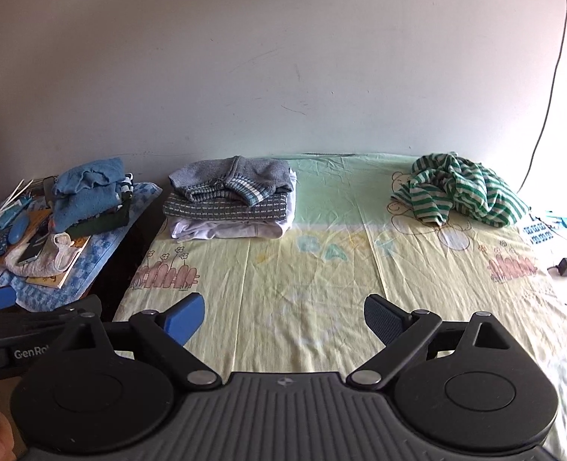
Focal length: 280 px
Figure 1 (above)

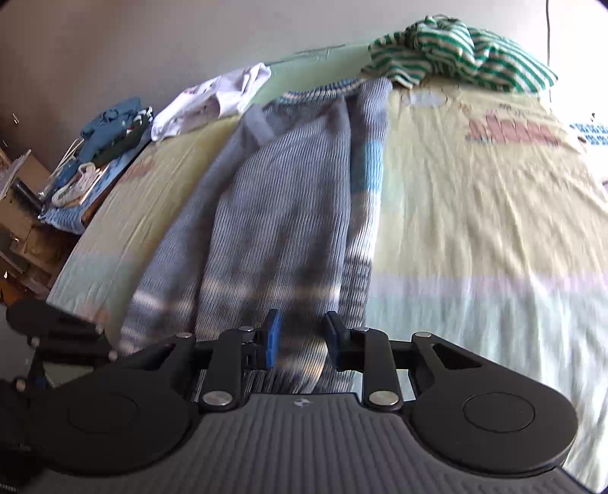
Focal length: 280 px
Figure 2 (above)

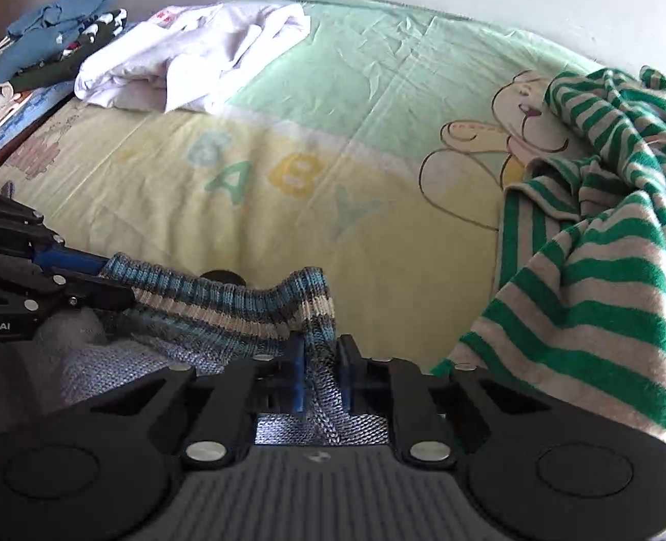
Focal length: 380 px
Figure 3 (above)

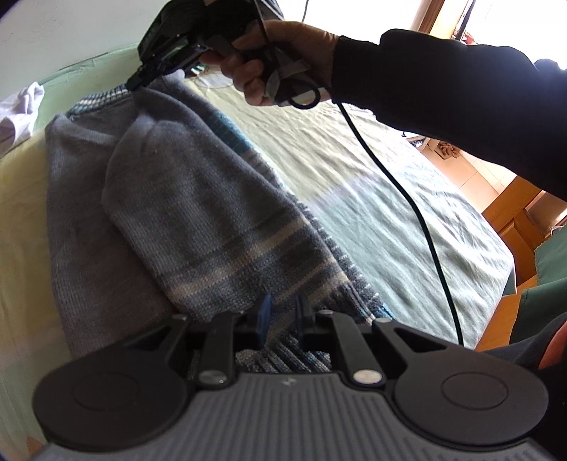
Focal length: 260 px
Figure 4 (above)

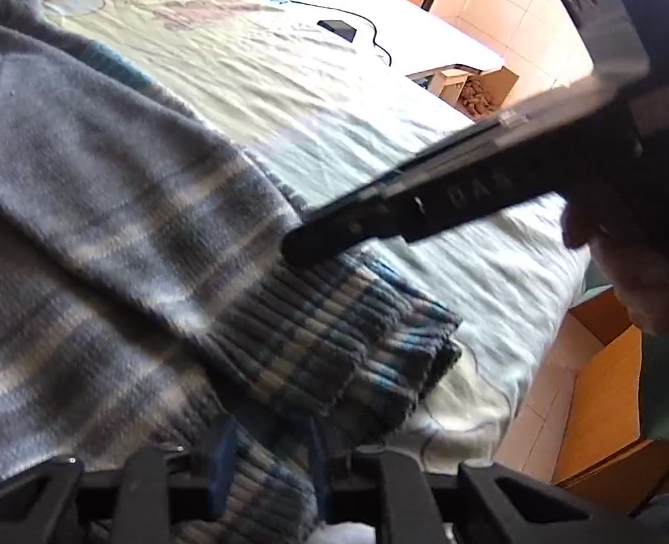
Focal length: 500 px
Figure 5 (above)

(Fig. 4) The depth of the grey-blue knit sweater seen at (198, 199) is 19 cm.
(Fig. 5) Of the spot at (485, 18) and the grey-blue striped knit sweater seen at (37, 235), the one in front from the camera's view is the grey-blue striped knit sweater seen at (37, 235).
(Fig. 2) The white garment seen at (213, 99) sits 46 cm from the camera.
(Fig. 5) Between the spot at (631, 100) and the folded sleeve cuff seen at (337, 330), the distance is 14 cm.
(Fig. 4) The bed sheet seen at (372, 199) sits 27 cm from the camera.
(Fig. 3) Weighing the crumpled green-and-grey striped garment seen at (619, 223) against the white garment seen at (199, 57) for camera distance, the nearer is the crumpled green-and-grey striped garment.
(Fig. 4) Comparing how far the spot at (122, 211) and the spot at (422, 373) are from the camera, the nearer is the spot at (422, 373).
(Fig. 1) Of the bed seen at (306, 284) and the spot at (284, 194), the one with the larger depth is the spot at (284, 194).
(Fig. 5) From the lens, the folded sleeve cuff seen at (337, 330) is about 20 cm away.
